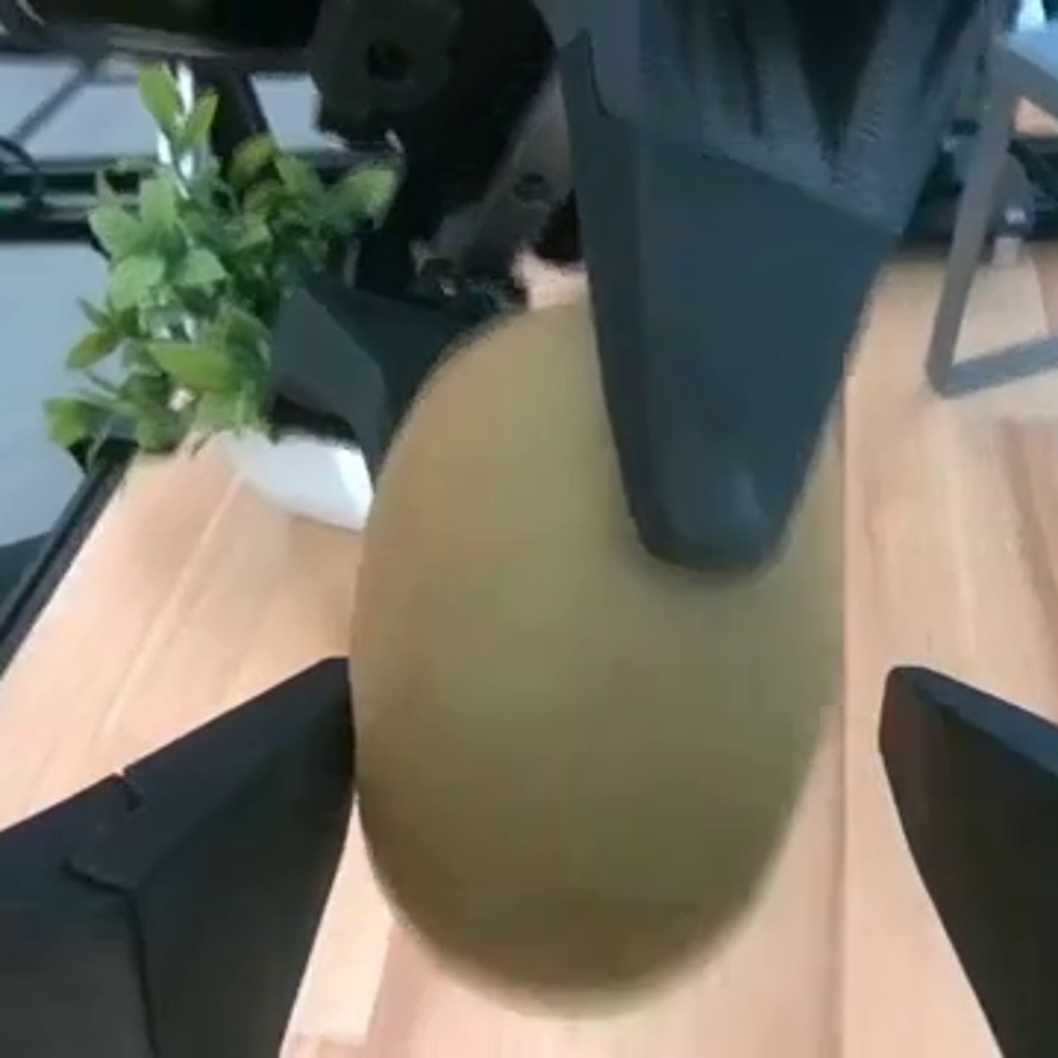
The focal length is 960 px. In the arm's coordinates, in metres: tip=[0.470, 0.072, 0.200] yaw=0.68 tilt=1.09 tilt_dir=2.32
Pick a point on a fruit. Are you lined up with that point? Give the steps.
Fruit: pixel (592, 674)
Spot straight below the gripper: (645, 698)
Error right in the image ≈ -0.004 m
Error up in the image ≈ -0.012 m (measured parallel to the ground, though from here the point appears above the landing spot)
Image right, in the arm's axes = (cos(yaw), sin(yaw)) = (cos(0.68), sin(0.68)) = (0.778, 0.629)
Image up, in the arm's axes = (-sin(yaw), cos(yaw)) = (-0.629, 0.778)
Move = error right * image right + error up * image up = -0.004 * (0.778, 0.629) + (-0.012) * (-0.629, 0.778) = (0.004, -0.012) m
Goal = tip + move = (0.470, 0.072) + (0.004, -0.012) = (0.474, 0.060) m
Length of the move = sqrt(0.004^2 + (-0.012)^2) = 0.013 m
Lined up (within 0.02 m)? 0.013 < 0.02, so yes
